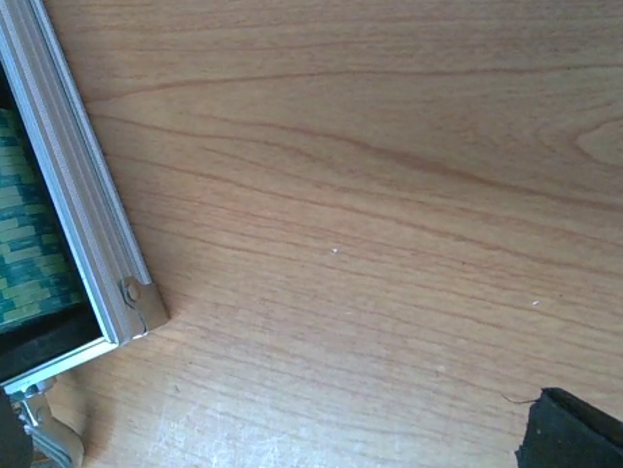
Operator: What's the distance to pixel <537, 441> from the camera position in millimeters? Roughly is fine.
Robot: Roughly 91 mm.
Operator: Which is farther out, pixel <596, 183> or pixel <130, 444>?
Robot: Pixel <130, 444>.
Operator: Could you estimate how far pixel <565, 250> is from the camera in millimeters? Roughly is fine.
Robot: Roughly 151 mm.
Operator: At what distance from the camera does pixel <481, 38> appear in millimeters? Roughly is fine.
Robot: Roughly 153 mm.
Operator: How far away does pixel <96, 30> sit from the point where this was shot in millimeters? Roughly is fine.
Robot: Roughly 186 mm.
